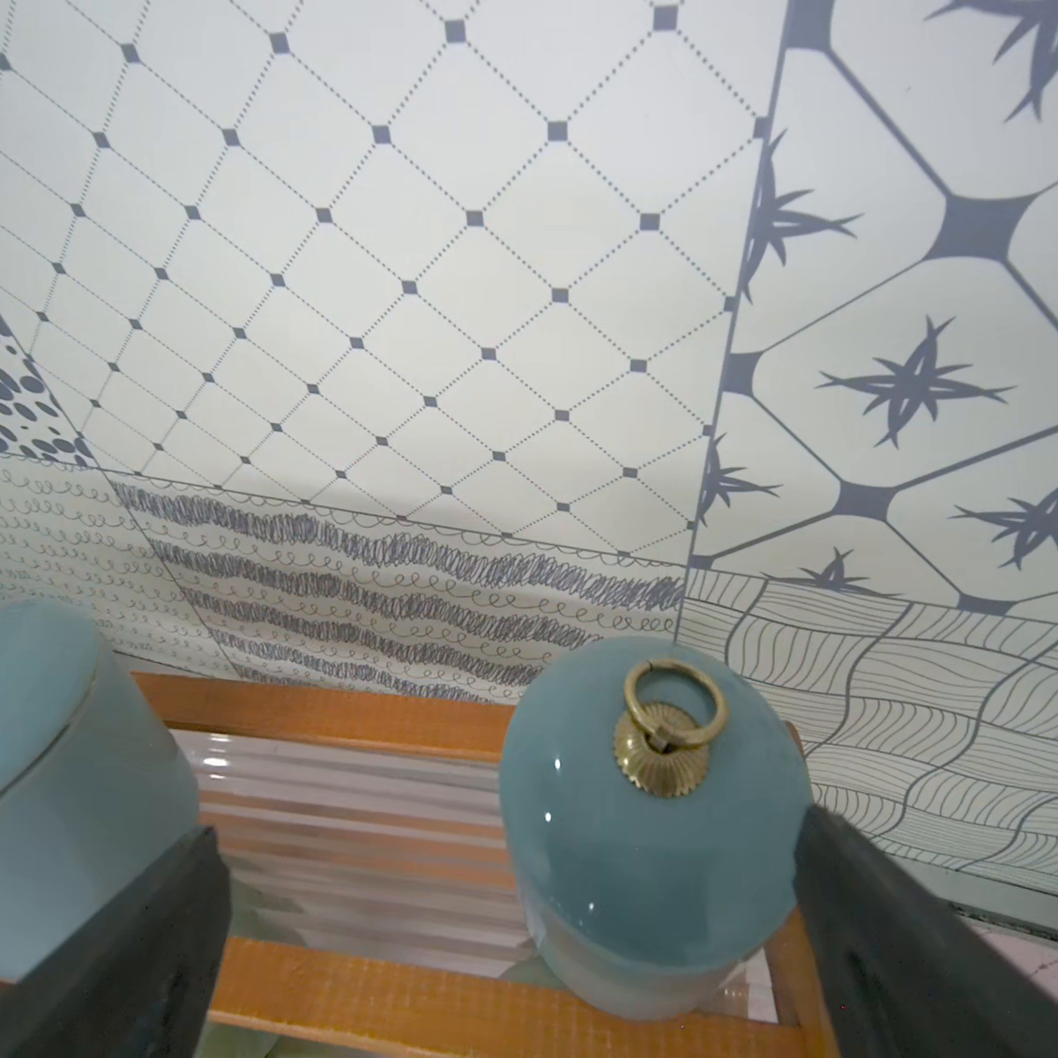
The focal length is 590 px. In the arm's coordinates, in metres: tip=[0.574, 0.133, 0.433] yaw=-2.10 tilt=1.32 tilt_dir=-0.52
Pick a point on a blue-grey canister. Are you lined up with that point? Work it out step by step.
Blue-grey canister: at (650, 823)
Going straight down, the gripper lands at: (533, 1030)
Error right in the picture ~ 0.028 m
Error up in the picture ~ 0.018 m
Picture right, in the arm's axes = (cos(yaw), sin(yaw)) = (cos(-2.10), sin(-2.10)) = (-0.505, -0.863)
Picture up, in the arm's axes = (-sin(yaw), cos(yaw)) = (0.863, -0.505)
Move = error right * picture right + error up * picture up = 0.028 * (-0.505, -0.863) + 0.018 * (0.863, -0.505) = (0.001, -0.033) m
New position = tip + move = (0.574, 0.133) + (0.001, -0.033) = (0.575, 0.100) m
Distance to move = sqrt(0.001**2 + (-0.033)**2) = 0.033 m
Lined up (within 0.02 m)? 0.033 >= 0.02, so no
